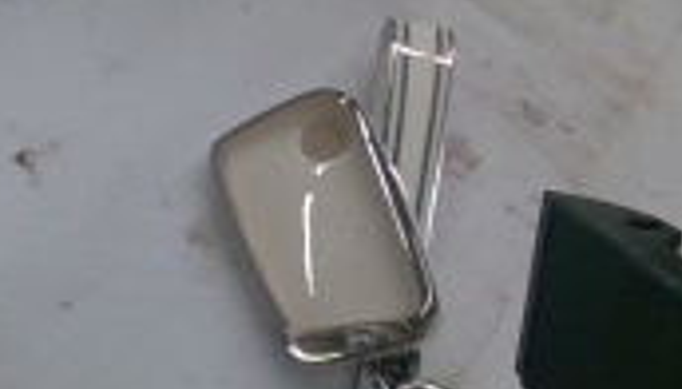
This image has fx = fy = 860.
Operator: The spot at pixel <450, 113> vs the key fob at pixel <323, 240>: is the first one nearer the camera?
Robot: nope
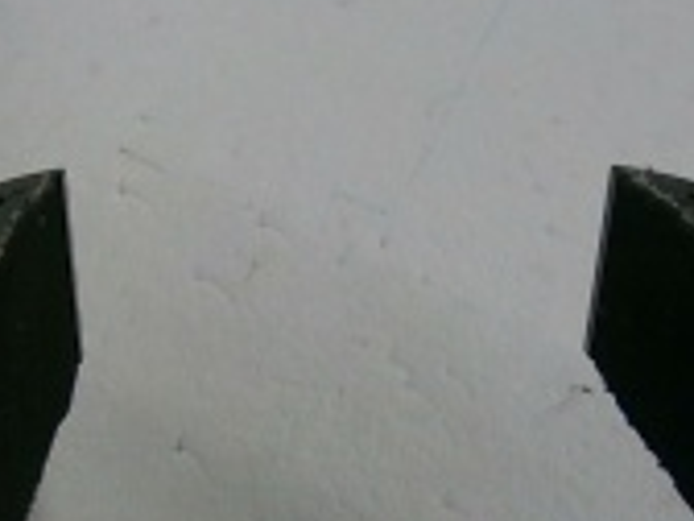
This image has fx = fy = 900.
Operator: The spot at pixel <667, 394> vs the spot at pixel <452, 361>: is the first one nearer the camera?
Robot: yep
